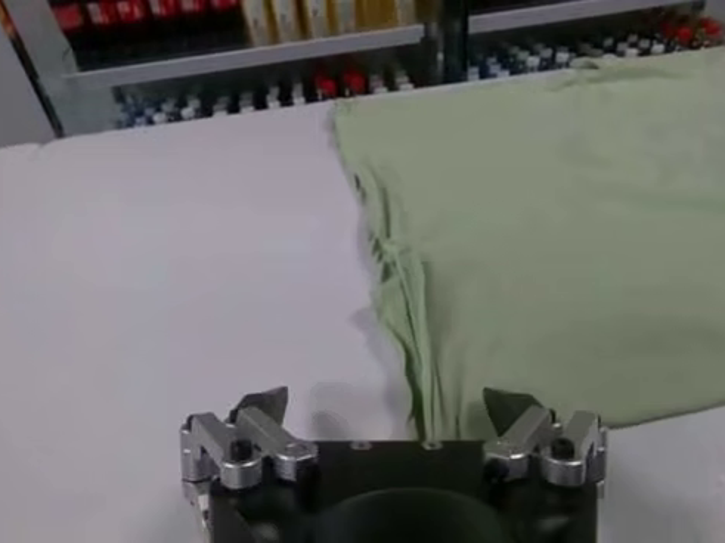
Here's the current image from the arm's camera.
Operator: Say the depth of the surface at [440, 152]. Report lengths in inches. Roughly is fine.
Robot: ~19in.
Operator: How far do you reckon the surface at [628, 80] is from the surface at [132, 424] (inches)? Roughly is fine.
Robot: ~24in.
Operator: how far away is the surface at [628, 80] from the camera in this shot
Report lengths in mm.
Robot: ~576mm.
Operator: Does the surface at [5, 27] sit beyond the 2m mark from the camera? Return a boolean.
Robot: False
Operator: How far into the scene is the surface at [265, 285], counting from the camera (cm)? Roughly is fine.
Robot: ~34cm.
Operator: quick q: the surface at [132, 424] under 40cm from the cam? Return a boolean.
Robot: True
